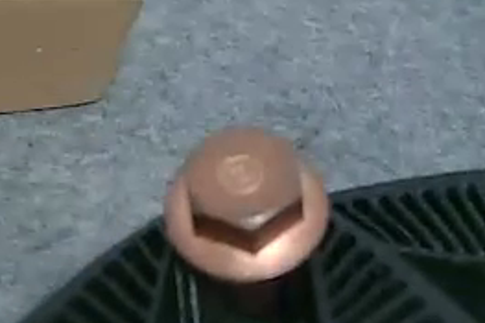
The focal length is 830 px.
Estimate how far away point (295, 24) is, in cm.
51.0
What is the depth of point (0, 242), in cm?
31.6
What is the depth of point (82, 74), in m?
0.37
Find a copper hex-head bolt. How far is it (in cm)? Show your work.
Pixel: (246, 202)
Opposite edges: (186, 261), (299, 160)
Span in pixels = sqrt((299 - 186)^2 + (261 - 160)^2) = 152 px
Real span ≈ 2.0 cm
Depth = focal length * real span / span in pixels = 830 * 2.0 / 152 = 10.9 cm
